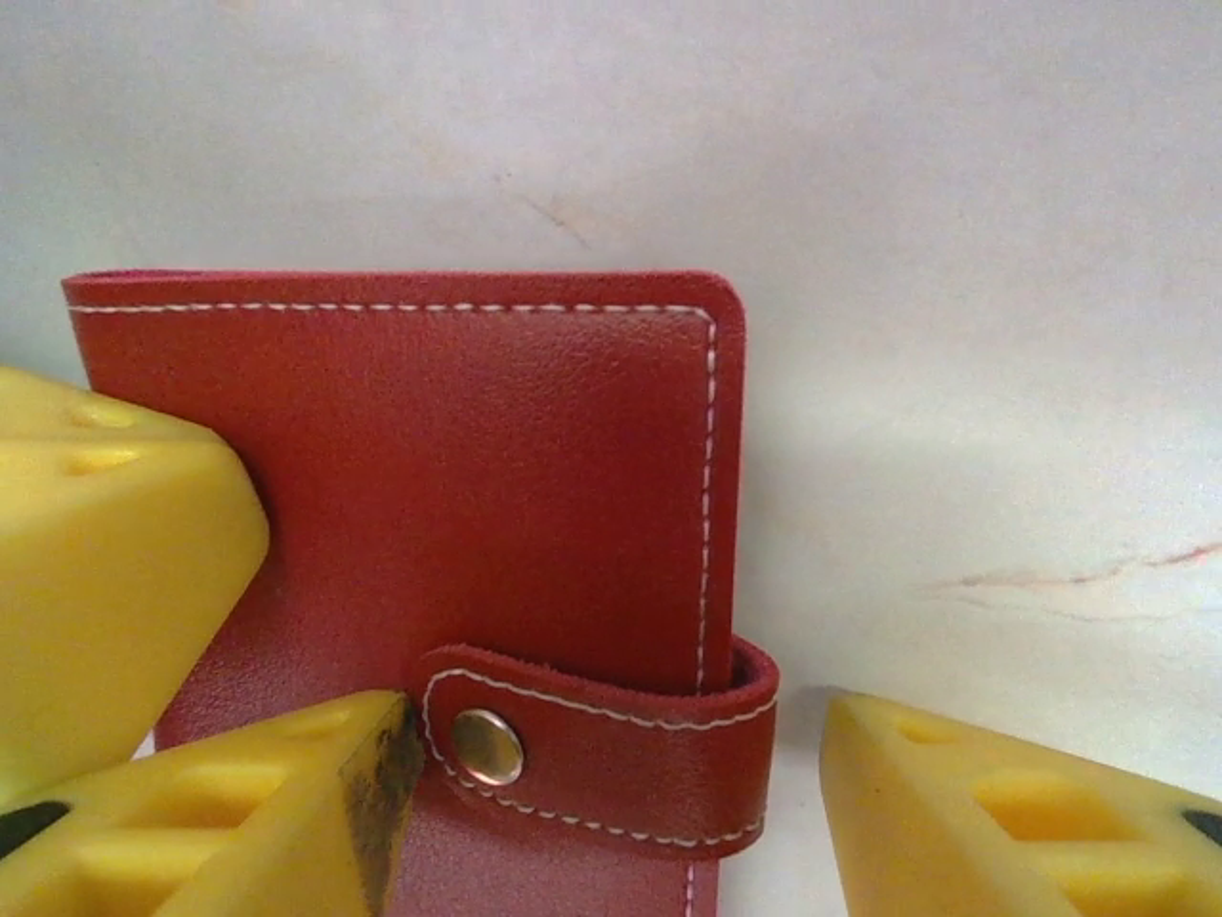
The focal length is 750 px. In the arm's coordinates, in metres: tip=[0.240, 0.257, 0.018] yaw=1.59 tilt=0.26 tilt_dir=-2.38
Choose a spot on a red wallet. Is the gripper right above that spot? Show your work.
Red wallet: at (489, 459)
Spot straight below the gripper: (618, 727)
Error right in the picture ≈ -0.012 m
Error up in the picture ≈ 0.036 m
Picture right, in the arm's axes = (cos(yaw), sin(yaw)) = (cos(1.59), sin(1.59)) = (-0.019, 1.000)
Picture up, in the arm's axes = (-sin(yaw), cos(yaw)) = (-1.000, -0.019)
Move = error right · picture right + error up · picture up = -0.012 · (-0.019, 1.000) + 0.036 · (-1.000, -0.019) = (-0.036, -0.013) m
Goal = tip + move = (0.240, 0.257) + (-0.036, -0.013) = (0.204, 0.244) m
Distance to move = √((-0.036)² + (-0.013)²) = 0.038 m
Lined up (within 0.02 m)? 0.038 ≥ 0.02, so no
